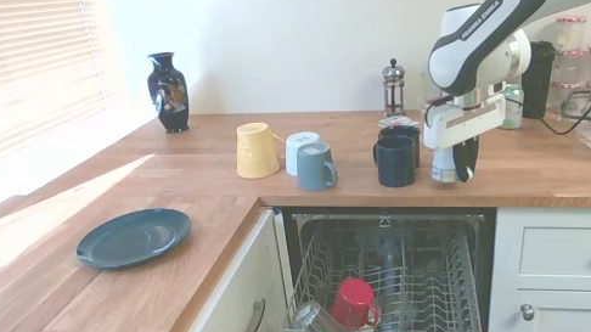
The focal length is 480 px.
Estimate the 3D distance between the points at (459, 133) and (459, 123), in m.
0.02
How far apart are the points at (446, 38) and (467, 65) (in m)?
0.06
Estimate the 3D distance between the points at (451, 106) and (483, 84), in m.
0.13
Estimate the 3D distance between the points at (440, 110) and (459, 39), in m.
0.19
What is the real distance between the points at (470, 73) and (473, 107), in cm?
18.6
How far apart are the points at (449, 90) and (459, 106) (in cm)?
14.3
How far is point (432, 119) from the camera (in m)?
0.91
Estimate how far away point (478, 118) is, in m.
0.96
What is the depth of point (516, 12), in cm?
65.4
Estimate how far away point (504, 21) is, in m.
0.67
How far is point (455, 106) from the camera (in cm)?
92.3
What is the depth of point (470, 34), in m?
0.72
